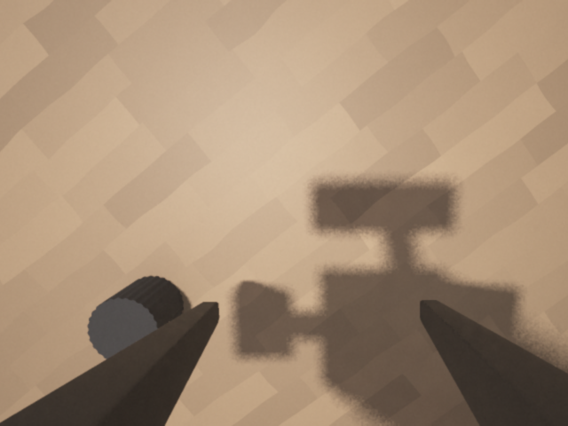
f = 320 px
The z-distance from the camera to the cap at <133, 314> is 13.9 centimeters.
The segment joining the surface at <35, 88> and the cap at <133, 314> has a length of 11.2 centimeters.
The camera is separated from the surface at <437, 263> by 15.3 centimeters.
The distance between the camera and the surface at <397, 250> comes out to 15.4 centimeters.
